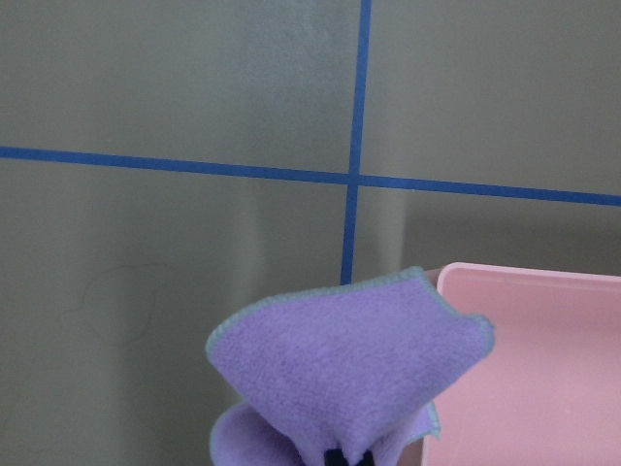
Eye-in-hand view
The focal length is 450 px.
Q1. Estimate the true distance between point 12,229 and point 8,281. Use centimeters. No need to be exact.
A1. 4 cm

Q2. Estimate the true distance between point 5,108 and point 219,112. Use centimeters. No need to be exact.
A2. 19 cm

Q3. Estimate the true distance between point 107,329 and point 304,434. Use centimeters. No need to be exact.
A3. 29 cm

Q4. So how far away from us is point 5,108 in this picture (centimeters)? No need to be exact.
A4. 40 cm

